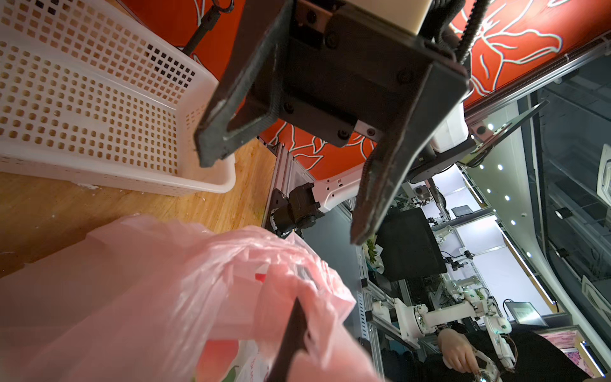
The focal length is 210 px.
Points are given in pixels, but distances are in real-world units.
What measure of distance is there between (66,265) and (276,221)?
0.360 meters

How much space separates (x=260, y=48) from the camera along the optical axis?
9.4cm

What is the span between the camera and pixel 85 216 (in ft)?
0.911

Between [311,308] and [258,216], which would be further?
[258,216]

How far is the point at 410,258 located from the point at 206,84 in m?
1.616

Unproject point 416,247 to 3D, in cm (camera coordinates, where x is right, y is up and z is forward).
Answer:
(78.6, -42.8, 157.1)

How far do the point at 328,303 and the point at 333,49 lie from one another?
0.376 ft

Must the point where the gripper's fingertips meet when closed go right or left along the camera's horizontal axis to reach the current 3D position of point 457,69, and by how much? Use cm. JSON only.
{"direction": "right", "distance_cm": 6.5}

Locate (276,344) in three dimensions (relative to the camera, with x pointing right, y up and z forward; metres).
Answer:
(-0.015, -0.069, 0.099)

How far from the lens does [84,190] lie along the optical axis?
28.8cm

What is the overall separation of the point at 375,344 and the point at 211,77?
2.906ft

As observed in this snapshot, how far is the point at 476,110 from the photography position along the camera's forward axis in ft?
2.164

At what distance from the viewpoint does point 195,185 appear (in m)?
0.307

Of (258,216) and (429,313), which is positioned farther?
(429,313)

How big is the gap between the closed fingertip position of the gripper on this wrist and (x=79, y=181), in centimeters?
35.8

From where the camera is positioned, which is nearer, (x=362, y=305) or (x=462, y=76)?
(x=462, y=76)

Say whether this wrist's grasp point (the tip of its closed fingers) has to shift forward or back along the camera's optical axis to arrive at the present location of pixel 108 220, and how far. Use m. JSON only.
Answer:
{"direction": "forward", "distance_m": 0.199}

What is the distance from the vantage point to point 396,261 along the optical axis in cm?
158.1

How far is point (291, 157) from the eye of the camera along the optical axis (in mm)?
813

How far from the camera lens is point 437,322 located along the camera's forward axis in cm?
90.3

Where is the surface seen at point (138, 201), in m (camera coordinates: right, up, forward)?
(-0.267, -0.024, 0.335)

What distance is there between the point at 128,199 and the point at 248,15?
1.145ft

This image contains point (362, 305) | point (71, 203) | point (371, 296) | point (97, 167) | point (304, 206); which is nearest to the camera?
point (97, 167)

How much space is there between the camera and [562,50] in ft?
1.830

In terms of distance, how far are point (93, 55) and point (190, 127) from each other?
0.165 metres

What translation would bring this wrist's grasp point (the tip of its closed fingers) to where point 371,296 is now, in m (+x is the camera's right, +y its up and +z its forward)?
(0.255, -0.373, 0.771)

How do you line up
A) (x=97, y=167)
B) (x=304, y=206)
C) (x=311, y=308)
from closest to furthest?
1. (x=311, y=308)
2. (x=97, y=167)
3. (x=304, y=206)
